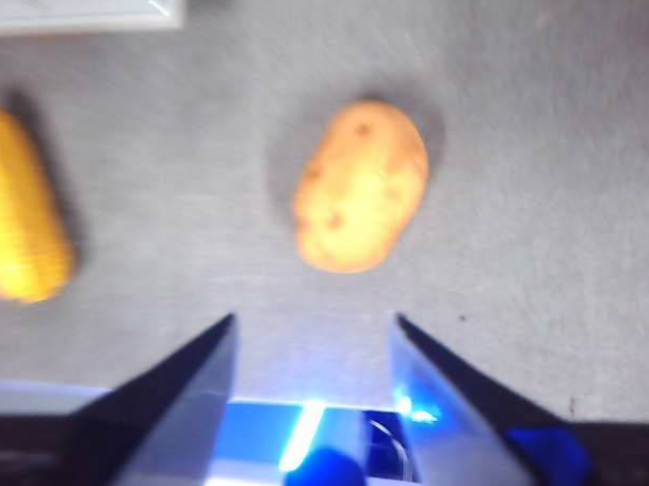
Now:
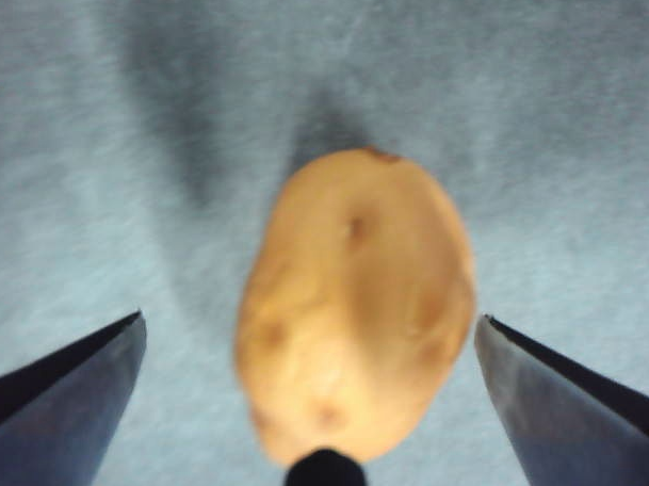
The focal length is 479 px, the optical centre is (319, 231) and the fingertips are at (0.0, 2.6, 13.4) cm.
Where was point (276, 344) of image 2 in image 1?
[316, 178]
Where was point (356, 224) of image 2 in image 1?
[363, 127]
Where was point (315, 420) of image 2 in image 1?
[328, 221]
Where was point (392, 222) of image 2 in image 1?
[381, 127]
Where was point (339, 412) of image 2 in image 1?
[340, 217]
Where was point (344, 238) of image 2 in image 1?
[357, 132]
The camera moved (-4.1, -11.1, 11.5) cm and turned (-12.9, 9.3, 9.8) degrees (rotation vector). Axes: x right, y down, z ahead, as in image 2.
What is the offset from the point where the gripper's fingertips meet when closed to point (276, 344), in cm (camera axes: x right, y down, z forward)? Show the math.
Same point in image 1: (316, 178)
Lens distortion: small
With the camera's turn undone = (316, 178) rotated by (12.9, -9.3, -9.8) degrees = (216, 71)
Parallax in y = 71 - 344 = -273 px
Pixels from centre = 71 - 231 = -160 px
Depth = (focal length · move down - pixels from centre · move ahead) / parallax = (479 · (-11.1) - (-160) · 11.5) / (-273) = (-5316.9 - (-1840)) / (-273) = -3476.9 / (-273) = 12.7 cm
Right of the camera = (x - centre x) · depth / focal length = (276 - 319) · 12.7 / 479 = -1.1 cm
Down from the camera = (y - centre y) · depth / focal length = (344 - 231) · 12.7 / 479 = 3.0 cm
Offset = (right, down, depth) - fingertips = (-1.1, 3.0, 12.7) - (0.0, 2.6, 13.4) = (-1.1, 0.4, -0.7) cm
Between the fingers? yes
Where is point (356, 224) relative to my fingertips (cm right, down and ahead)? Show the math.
Same point in image 1: (363, 127)
Lens distortion: small
With the camera's turn undone = (363, 127) rotated by (12.9, -9.3, -9.8) degrees = (256, 6)
Parallax in y = 6 - 224 = -218 px
Pixels from centre = 6 - 231 = -225 px
Depth = (focal length · move down - pixels from centre · move ahead) / parallax = (479 · (-11.1) - (-225) · 11.5) / (-218) = (-5316.9 - (-2587.5)) / (-218) = -2729.4 / (-218) = 12.5 cm
Right of the camera = (x - centre x) · depth / focal length = (356 - 319) · 12.5 / 479 = 1.0 cm
Down from the camera = (y - centre y) · depth / focal length = (224 - 231) · 12.5 / 479 = -0.2 cm
Offset = (right, down, depth) - fingertips = (1.0, -0.2, 12.5) - (0.0, 2.6, 13.4) = (1.0, -2.8, -0.9) cm
Between the fingers? no
